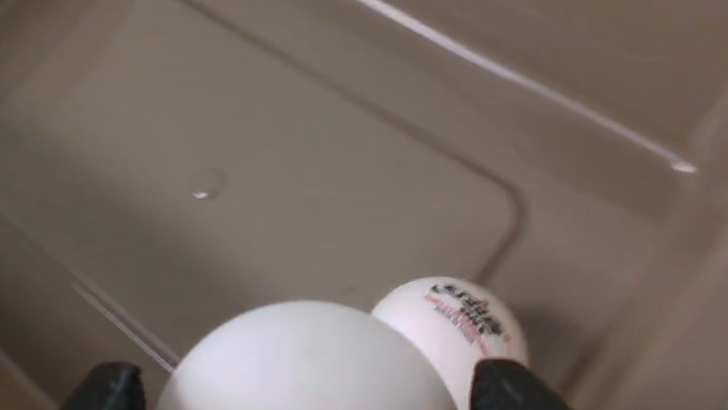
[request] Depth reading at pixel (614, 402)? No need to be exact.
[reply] 157 millimeters.
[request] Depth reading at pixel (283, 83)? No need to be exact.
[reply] 305 millimeters.
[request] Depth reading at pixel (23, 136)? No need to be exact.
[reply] 313 millimeters.
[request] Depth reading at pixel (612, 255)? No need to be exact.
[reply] 260 millimeters.
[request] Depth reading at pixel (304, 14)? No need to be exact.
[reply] 316 millimeters.
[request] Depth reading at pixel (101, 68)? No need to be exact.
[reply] 321 millimeters.
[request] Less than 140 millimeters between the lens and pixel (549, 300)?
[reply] Nope.
